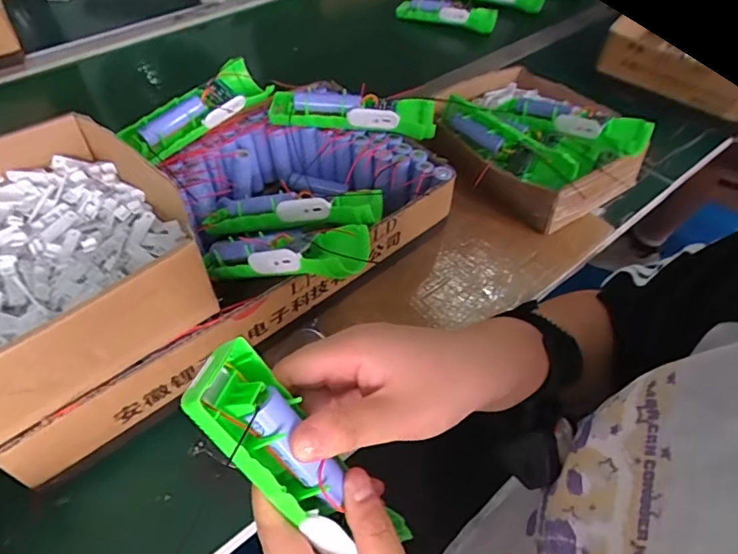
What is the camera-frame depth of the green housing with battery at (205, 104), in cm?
50.0
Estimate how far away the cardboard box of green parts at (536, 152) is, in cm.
56.6
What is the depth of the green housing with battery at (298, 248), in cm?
40.1
